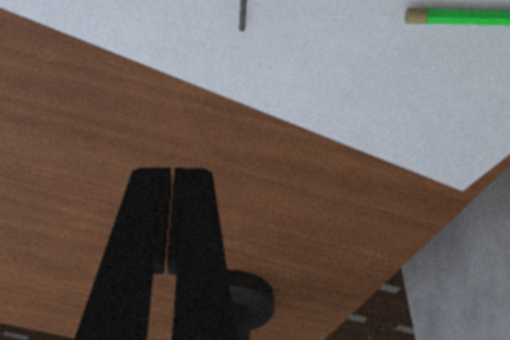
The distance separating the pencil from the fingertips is 31cm.
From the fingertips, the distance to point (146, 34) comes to 29cm.
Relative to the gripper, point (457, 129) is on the right.
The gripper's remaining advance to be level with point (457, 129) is 24cm.
